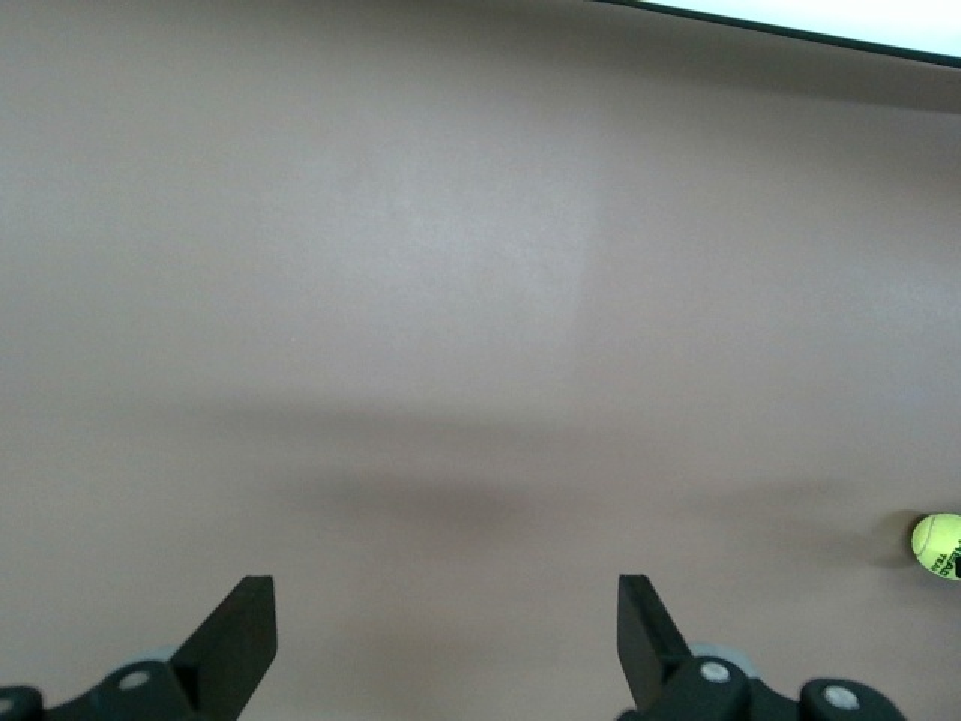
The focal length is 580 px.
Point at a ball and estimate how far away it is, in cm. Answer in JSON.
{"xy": [937, 541], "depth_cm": 60.2}
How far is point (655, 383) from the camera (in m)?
0.587
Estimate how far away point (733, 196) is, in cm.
56.9
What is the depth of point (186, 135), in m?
0.523
